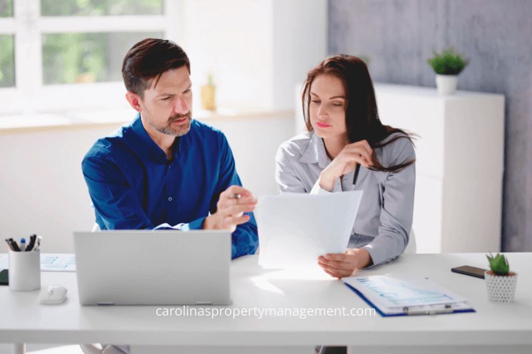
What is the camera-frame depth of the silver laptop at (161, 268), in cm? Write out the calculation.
Edge pixels: (75, 267), (230, 266)
Physical size across the view ~ 38.0 cm
Size in the image = sqrt((230 - 75)**2 + (267 - 266)**2) = 155 px
Focal length ~ 1340 px
Depth = focal length * physical size / size in the image = 1340 * 38.0 / 155 = 328.5 cm
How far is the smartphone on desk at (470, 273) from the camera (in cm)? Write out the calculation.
Edge pixels: (451, 268), (484, 276)
Physical size across the view ~ 10.0 cm
Size in the image = sqrt((484 - 451)**2 + (276 - 268)**2) = 34 px
Depth = focal length * physical size / size in the image = 1340 * 10.0 / 34 = 394.1 cm
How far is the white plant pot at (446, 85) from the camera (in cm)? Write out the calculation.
Edge pixels: (435, 84), (457, 84)
Physical size across the view ~ 11.2 cm
Size in the image = 457 - 435 = 22 px
Depth = focal length * physical size / size in the image = 1340 * 11.2 / 22 = 682.2 cm
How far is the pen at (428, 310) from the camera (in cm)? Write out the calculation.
Edge pixels: (403, 311), (453, 308)
Physical size across the view ~ 12.5 cm
Size in the image = sqrt((453 - 403)**2 + (311 - 308)**2) = 50 px
Depth = focal length * physical size / size in the image = 1340 * 12.5 / 50 = 335.0 cm
